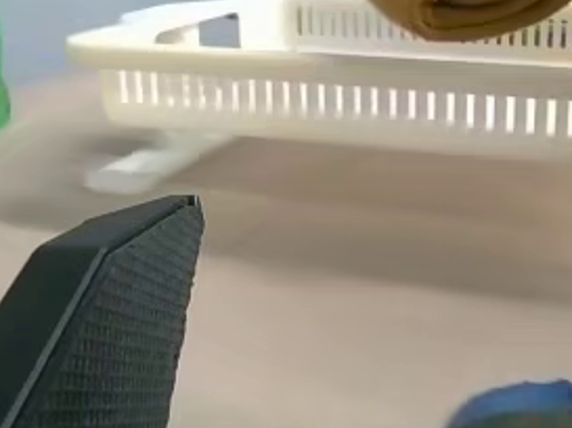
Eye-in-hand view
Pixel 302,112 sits 412 mm from the camera.
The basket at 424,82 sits 368 mm from the camera.
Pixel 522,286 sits 369 mm from the camera.
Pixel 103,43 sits 448 mm from the camera.
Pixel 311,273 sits 402 mm from the camera.
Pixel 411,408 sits 289 mm from the camera.
